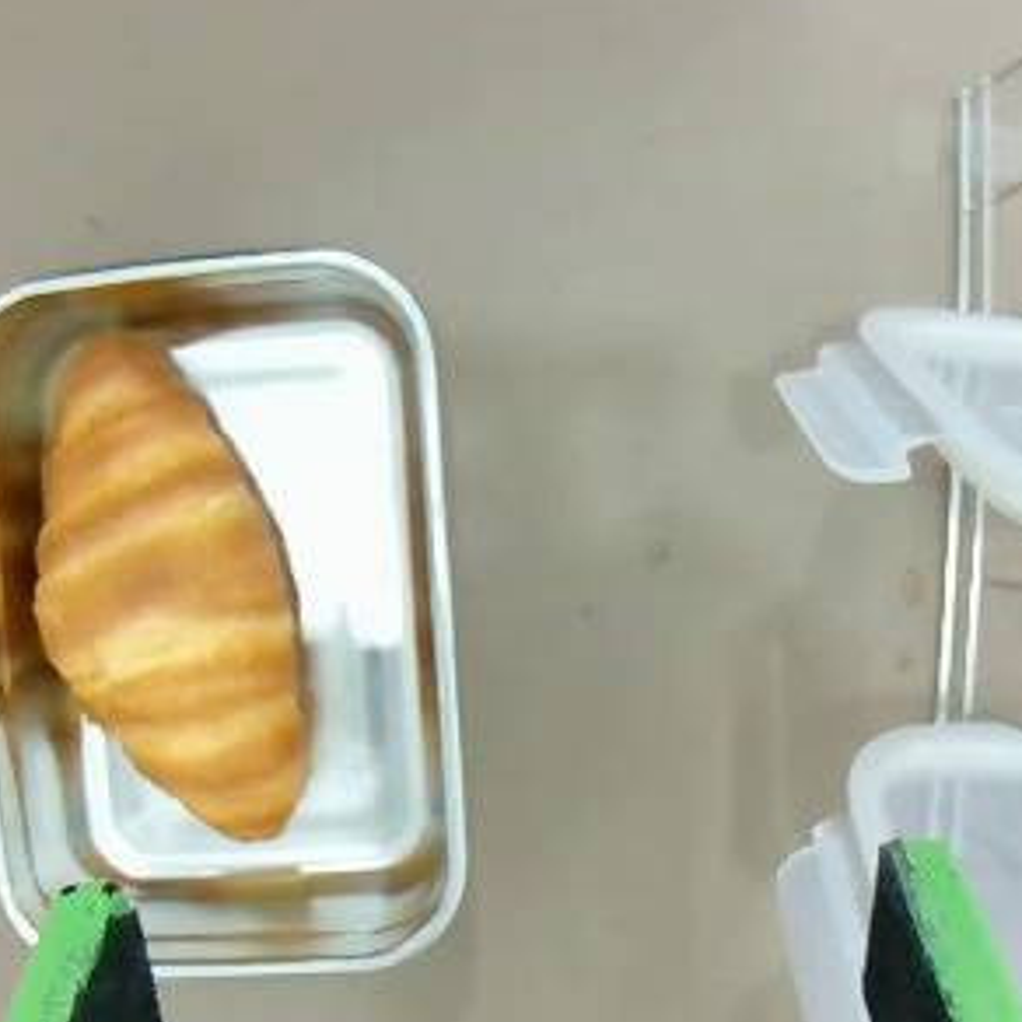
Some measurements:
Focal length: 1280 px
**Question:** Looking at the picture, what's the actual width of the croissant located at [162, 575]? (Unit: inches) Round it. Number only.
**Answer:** 3

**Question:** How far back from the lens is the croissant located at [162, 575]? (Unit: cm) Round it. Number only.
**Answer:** 32

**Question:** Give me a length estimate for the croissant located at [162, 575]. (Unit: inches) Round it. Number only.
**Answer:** 5

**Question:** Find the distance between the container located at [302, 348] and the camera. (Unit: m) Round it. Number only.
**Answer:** 0.36

